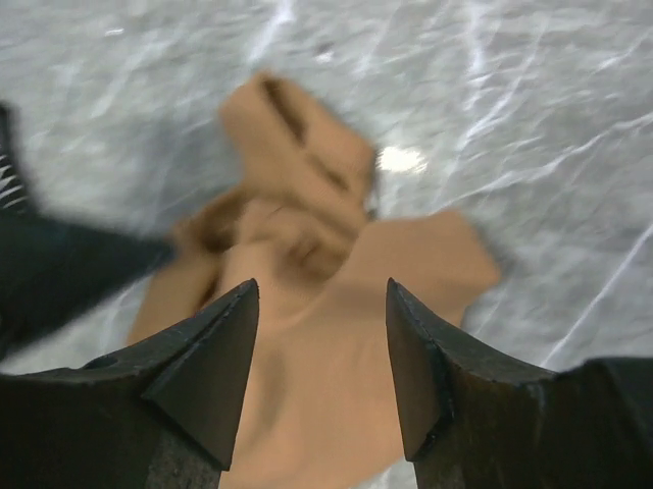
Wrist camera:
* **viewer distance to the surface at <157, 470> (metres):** 0.07
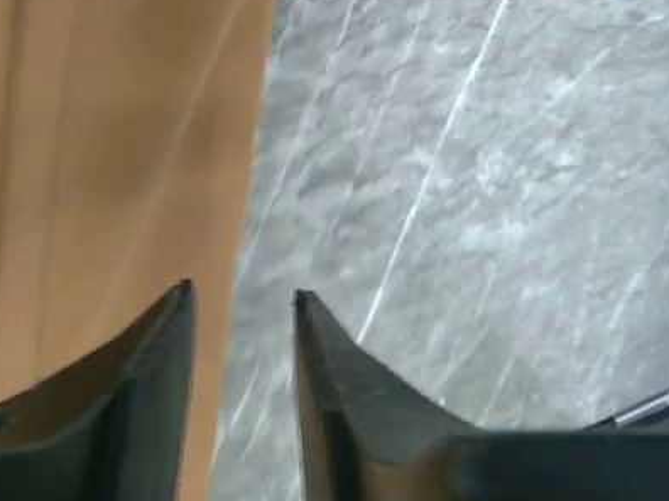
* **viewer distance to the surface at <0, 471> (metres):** 0.04
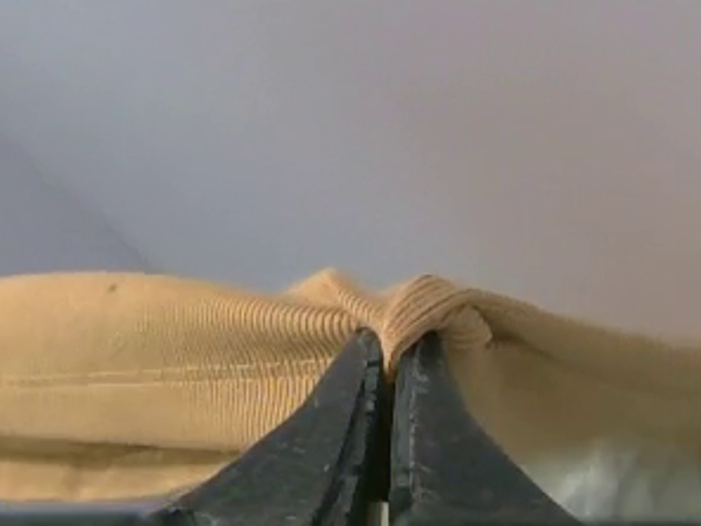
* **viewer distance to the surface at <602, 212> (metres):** 0.49
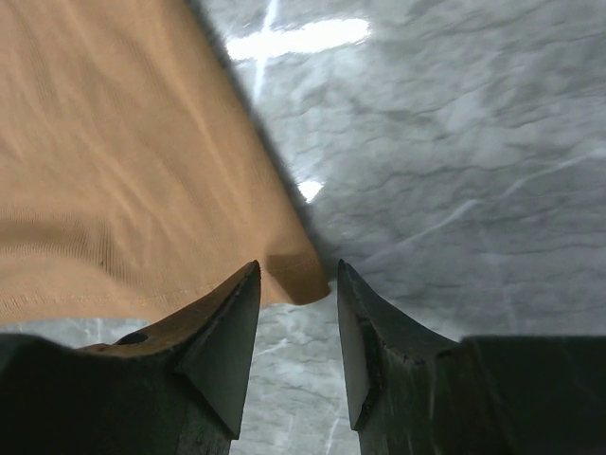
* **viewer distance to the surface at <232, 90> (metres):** 0.14
